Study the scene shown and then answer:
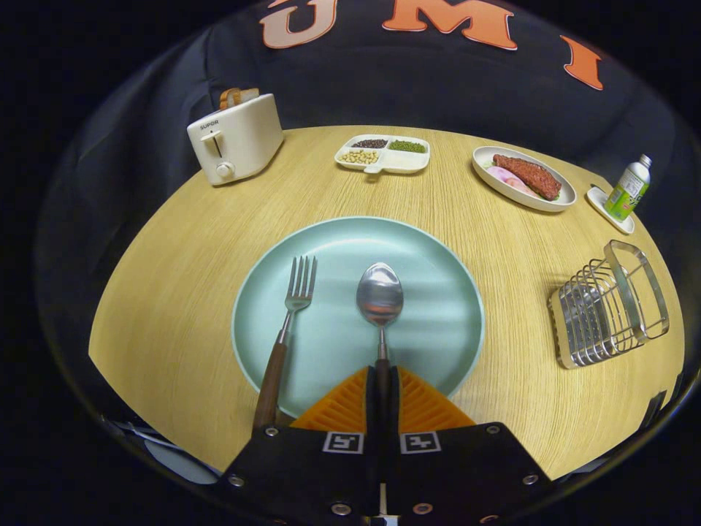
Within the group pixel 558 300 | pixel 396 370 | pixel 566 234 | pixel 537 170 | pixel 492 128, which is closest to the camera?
pixel 396 370

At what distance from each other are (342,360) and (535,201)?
324mm

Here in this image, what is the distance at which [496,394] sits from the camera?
0.134 metres

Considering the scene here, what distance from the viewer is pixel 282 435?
2.44 inches

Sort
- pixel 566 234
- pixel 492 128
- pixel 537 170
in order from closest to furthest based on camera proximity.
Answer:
pixel 566 234 < pixel 537 170 < pixel 492 128

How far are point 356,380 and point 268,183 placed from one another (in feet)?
1.181

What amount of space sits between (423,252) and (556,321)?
0.156 m

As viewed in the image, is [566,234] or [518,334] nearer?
[518,334]

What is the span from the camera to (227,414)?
14.5cm

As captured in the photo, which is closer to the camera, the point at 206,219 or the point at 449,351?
the point at 449,351

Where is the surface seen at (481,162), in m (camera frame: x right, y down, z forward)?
(0.216, -0.203, 0.332)

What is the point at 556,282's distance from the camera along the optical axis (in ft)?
0.629

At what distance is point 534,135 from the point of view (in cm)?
41.4

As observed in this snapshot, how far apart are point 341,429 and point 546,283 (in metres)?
0.252

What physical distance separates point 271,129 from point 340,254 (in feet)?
1.187

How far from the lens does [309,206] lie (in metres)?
0.305

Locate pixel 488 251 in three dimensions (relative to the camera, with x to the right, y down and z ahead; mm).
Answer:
(149, -16, 230)

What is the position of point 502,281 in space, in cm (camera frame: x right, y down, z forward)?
(15.1, 2.0, 20.4)

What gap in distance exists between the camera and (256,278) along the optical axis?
0.679 ft

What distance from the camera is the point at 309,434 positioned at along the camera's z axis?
0.210 feet

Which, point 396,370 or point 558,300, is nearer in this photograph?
point 396,370

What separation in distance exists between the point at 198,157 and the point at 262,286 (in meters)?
0.325

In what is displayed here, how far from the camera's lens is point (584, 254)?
0.675ft
